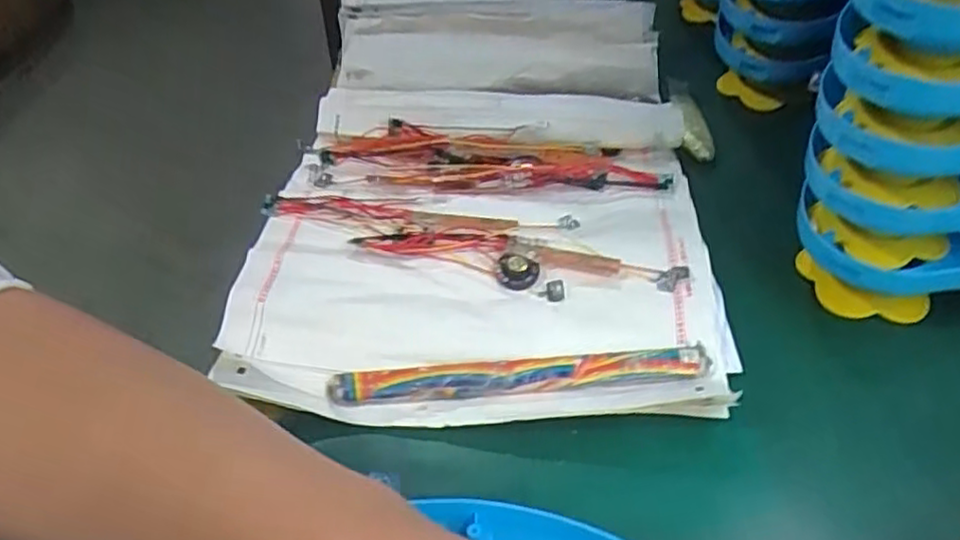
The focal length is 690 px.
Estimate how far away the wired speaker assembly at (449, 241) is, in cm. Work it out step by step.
Endpoints: (265, 201), (689, 276)
Actual size ~ 28.8 cm
Size in pixels = sqrt((689 - 265)**2 + (276 - 201)**2) = 431 px
Depth = focal length * actual size / size in pixels = 690 * 28.8 / 431 = 46.1 cm
